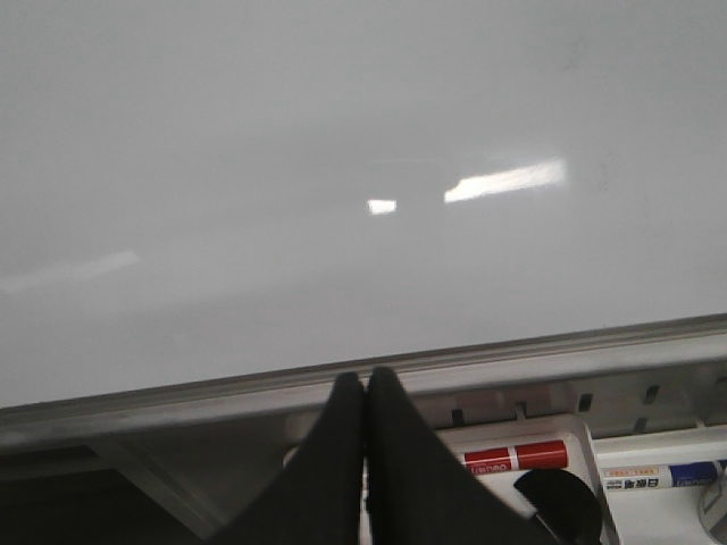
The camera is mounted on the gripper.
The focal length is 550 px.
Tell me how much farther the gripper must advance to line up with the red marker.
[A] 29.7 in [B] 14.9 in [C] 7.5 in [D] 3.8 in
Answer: C
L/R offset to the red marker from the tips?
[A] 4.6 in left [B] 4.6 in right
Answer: B
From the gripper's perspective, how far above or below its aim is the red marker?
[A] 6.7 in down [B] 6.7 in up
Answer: A
